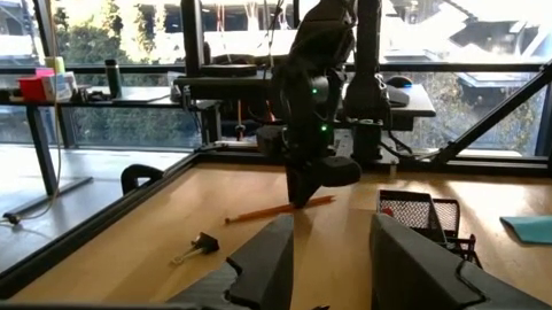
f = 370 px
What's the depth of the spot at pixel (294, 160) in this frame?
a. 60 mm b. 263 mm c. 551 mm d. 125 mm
c
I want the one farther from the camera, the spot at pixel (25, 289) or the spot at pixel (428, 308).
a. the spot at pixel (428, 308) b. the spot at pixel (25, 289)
b
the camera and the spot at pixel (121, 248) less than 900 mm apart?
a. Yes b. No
a
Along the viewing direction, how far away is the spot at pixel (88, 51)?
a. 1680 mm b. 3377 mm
b
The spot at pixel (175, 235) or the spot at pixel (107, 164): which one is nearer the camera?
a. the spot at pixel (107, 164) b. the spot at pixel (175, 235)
b
